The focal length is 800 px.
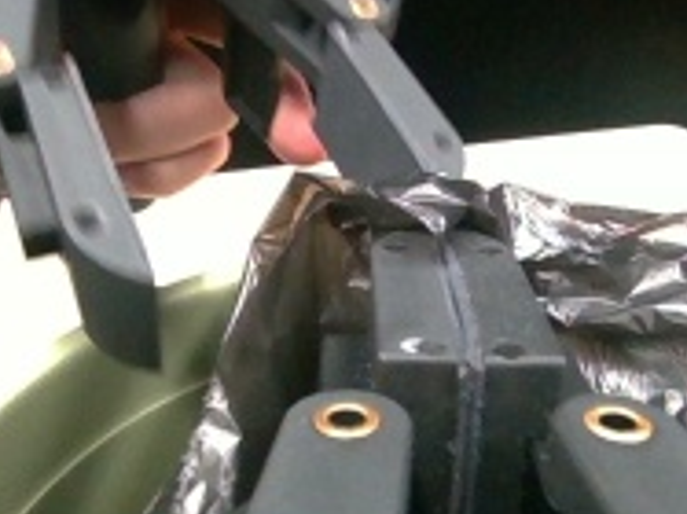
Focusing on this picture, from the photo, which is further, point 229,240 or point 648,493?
point 229,240

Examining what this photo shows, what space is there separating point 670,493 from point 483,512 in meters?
0.024

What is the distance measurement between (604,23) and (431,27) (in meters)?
0.327

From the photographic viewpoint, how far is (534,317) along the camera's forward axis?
8.4cm

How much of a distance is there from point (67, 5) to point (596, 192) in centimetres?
50.2

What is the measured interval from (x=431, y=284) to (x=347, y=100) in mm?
57

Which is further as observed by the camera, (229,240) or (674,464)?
(229,240)

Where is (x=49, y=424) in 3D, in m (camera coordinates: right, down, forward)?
(-0.068, 0.039, 0.188)

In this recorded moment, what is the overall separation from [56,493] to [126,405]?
0.026 meters

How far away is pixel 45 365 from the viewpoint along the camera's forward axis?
18.5 cm

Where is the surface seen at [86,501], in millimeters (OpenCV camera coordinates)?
(-63, 60, 199)

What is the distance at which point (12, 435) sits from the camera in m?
0.178

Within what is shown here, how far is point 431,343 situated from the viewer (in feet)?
0.262

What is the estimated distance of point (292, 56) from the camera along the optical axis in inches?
6.24

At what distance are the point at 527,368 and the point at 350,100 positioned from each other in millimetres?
73

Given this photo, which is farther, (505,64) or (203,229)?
(505,64)

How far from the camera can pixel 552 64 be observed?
1427mm

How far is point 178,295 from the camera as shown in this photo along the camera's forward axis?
0.206 meters

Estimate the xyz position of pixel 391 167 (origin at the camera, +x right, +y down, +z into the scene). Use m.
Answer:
(0.007, -0.013, 0.114)

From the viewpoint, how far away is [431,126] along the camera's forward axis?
11.2cm

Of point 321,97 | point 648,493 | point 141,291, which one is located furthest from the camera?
point 321,97

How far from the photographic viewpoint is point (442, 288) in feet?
0.298

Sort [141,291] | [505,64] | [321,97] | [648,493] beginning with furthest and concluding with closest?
1. [505,64]
2. [321,97]
3. [141,291]
4. [648,493]
